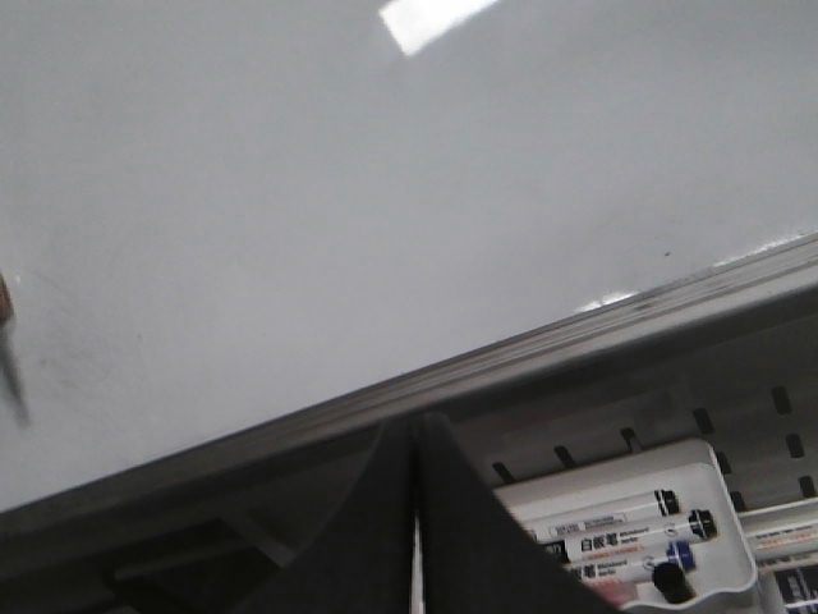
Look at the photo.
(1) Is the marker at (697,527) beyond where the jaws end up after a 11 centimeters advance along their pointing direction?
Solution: yes
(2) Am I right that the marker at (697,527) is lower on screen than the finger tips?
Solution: Yes.
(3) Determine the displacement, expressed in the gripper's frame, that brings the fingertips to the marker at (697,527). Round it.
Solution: The gripper should go 15 centimeters to the right, 17 centimeters down and 17 centimeters forward.
